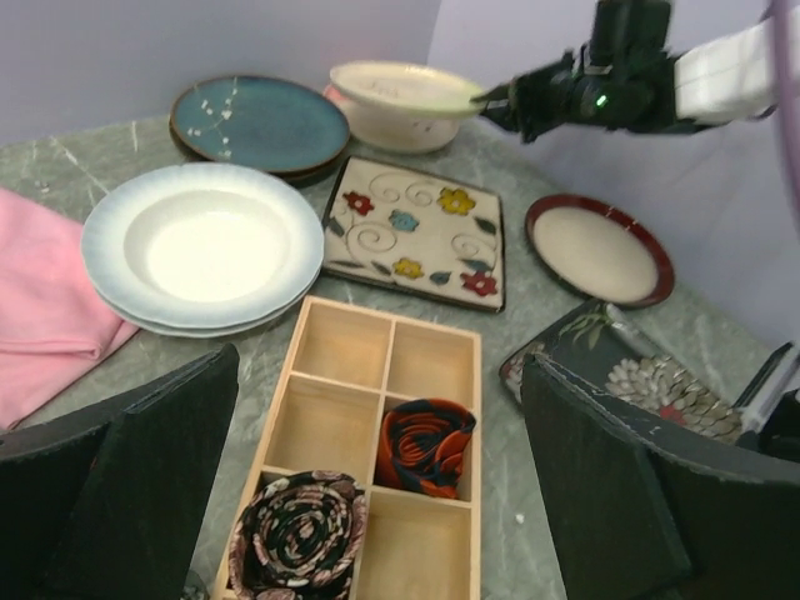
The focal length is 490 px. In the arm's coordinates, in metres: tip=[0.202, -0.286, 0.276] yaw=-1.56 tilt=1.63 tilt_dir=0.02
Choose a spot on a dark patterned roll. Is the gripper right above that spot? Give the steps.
Dark patterned roll: at (298, 536)
Where the gripper would land: (306, 559)
Gap right in the picture ~ -0.007 m
Gap up in the picture ~ 0.015 m
Picture right, in the arm's axes = (cos(yaw), sin(yaw)) = (cos(-1.56), sin(-1.56)) = (0.011, -1.000)
Picture up, in the arm's axes = (-sin(yaw), cos(yaw)) = (1.000, 0.011)
Move = gap right * picture right + gap up * picture up = -0.007 * (0.011, -1.000) + 0.015 * (1.000, 0.011) = (0.015, 0.007) m
Target = tip + move = (0.202, -0.286) + (0.015, 0.007) = (0.217, -0.279) m
Length of the move = sqrt(0.015**2 + 0.007**2) = 0.017 m
Lined up (within 0.02 m)? 0.017 < 0.02, so yes
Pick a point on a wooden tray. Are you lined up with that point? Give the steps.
Wooden tray: at (359, 361)
Where the gripper would land: (306, 559)
Gap right in the picture ~ 0.028 m
Gap up in the picture ~ 0.179 m
Picture right, in the arm's axes = (cos(yaw), sin(yaw)) = (cos(-1.56), sin(-1.56)) = (0.011, -1.000)
Picture up, in the arm's axes = (-sin(yaw), cos(yaw)) = (1.000, 0.011)
Move = gap right * picture right + gap up * picture up = 0.028 * (0.011, -1.000) + 0.179 * (1.000, 0.011) = (0.179, -0.026) m
Target = tip + move = (0.202, -0.286) + (0.179, -0.026) = (0.381, -0.312) m
Length of the move = sqrt(0.179**2 + (-0.026)**2) = 0.181 m
Lined up (within 0.02 m)? 0.181 >= 0.02, so no
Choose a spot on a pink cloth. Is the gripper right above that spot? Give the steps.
Pink cloth: at (59, 330)
Where the gripper would land: (306, 559)
Gap right in the picture ~ -0.216 m
Gap up in the picture ~ 0.155 m
Picture right, in the arm's axes = (cos(yaw), sin(yaw)) = (cos(-1.56), sin(-1.56)) = (0.011, -1.000)
Picture up, in the arm's axes = (-sin(yaw), cos(yaw)) = (1.000, 0.011)
Move = gap right * picture right + gap up * picture up = -0.216 * (0.011, -1.000) + 0.155 * (1.000, 0.011) = (0.153, 0.218) m
Target = tip + move = (0.202, -0.286) + (0.153, 0.218) = (0.355, -0.068) m
Length of the move = sqrt(0.153**2 + 0.218**2) = 0.266 m
Lined up (within 0.02 m)? 0.266 >= 0.02, so no
